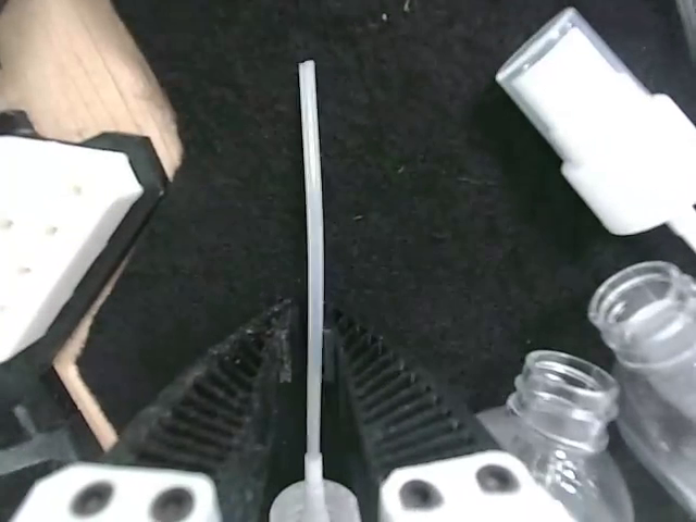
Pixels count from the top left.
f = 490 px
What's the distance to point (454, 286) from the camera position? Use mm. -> 118 millimetres
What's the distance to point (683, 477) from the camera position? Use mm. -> 97 millimetres
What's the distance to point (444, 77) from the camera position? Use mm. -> 107 millimetres
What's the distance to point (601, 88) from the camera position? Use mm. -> 92 millimetres
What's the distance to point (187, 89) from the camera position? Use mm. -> 110 millimetres
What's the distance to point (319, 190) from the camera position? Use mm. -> 113 millimetres
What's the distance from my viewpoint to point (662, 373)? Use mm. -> 94 millimetres
